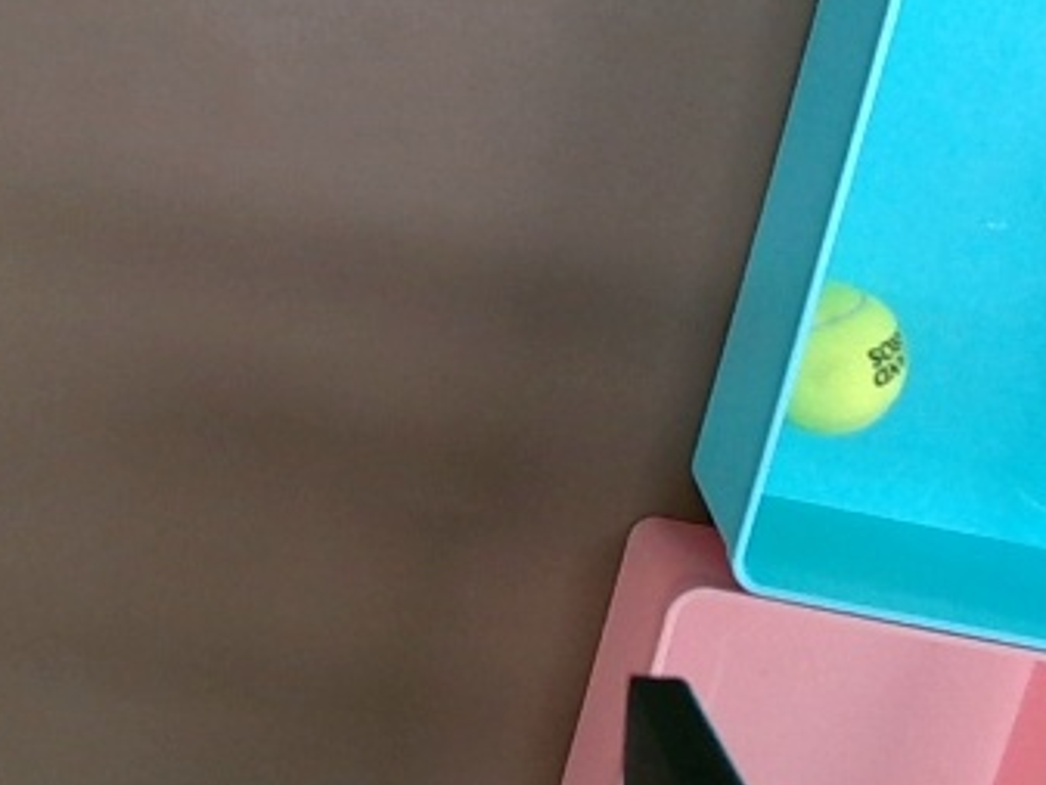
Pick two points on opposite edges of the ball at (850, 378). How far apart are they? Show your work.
Actual size ~ 6.3 cm
Edges: (837, 432), (871, 296)
Size in pixels = sqrt((871 - 837)**2 + (432 - 296)**2) = 140 px
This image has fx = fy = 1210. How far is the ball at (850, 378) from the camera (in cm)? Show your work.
Depth = focal length * actual size / size in pixels = 1210 * 6.3 / 140 = 54.5 cm
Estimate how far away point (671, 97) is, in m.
0.549
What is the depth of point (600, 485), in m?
0.581
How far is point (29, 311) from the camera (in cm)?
56.2
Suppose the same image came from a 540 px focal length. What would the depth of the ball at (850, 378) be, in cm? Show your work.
Depth = focal length * actual size / size in pixels = 540 * 6.3 / 140 = 24.3 cm
